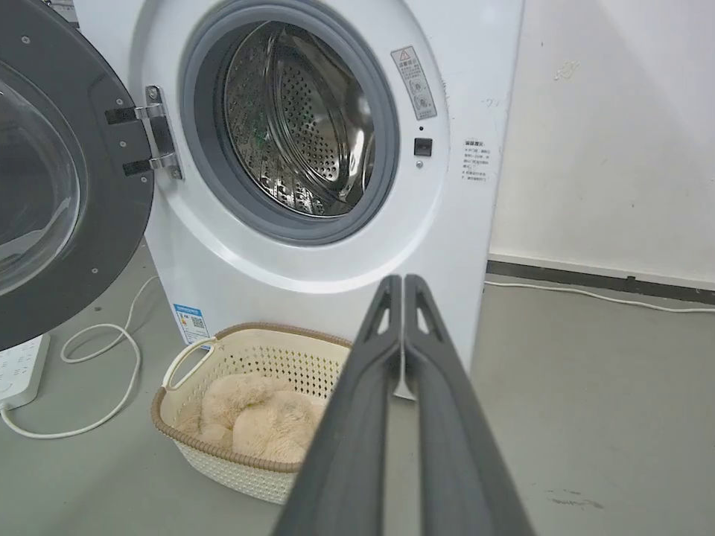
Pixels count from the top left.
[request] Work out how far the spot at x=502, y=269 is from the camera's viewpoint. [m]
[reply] 1.051 metres
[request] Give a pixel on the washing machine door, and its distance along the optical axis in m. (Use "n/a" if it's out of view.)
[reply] x=97, y=246, 0.567 metres
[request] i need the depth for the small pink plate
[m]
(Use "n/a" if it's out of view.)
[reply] n/a
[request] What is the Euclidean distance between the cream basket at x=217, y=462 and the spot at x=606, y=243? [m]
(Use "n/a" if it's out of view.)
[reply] 0.990 metres
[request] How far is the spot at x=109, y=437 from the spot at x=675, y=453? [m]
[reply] 0.988 metres
